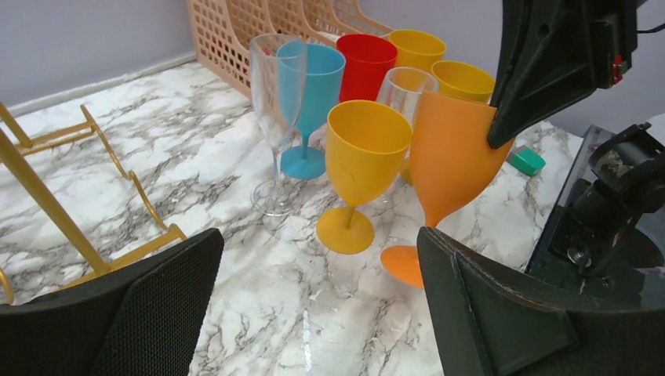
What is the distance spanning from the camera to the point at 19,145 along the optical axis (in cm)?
41.3

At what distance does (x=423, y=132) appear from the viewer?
0.920 ft

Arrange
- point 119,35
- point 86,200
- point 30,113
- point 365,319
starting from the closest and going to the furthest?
point 365,319 → point 86,200 → point 30,113 → point 119,35

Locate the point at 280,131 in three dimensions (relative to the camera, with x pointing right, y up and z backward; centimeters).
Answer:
(-6.0, 6.6, -37.0)

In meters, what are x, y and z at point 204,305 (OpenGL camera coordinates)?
(-0.049, -0.043, -0.127)

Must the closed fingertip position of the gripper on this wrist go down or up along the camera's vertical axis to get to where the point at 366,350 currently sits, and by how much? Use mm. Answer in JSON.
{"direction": "down", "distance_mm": 141}

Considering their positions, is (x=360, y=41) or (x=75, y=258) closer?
(x=75, y=258)

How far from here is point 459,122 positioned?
257 mm

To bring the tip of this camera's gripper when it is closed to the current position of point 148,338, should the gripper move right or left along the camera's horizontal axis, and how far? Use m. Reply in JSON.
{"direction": "left", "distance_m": 0.042}

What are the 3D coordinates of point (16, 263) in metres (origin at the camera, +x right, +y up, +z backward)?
(-0.338, -0.076, -0.356)

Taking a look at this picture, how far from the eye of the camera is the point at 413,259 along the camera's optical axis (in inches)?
13.60

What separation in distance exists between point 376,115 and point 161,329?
30.2 cm

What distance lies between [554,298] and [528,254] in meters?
0.45

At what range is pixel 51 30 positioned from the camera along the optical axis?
1.713ft

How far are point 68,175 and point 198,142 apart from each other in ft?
0.56

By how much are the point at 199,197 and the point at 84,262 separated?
0.14 meters

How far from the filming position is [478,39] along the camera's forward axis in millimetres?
747

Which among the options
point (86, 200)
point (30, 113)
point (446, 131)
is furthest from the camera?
point (30, 113)

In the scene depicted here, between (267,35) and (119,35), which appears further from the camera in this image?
(119,35)

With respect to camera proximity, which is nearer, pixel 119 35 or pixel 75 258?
pixel 75 258

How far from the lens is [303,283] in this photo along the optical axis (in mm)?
383

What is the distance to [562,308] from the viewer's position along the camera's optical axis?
6.0cm

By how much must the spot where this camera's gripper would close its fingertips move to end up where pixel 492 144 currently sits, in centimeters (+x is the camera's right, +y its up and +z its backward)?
(12.6, 5.5, -10.7)

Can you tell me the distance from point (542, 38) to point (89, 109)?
2.072 feet

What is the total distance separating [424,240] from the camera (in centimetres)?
13.9

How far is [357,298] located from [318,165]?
0.709 feet

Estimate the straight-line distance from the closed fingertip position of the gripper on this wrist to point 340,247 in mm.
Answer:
277
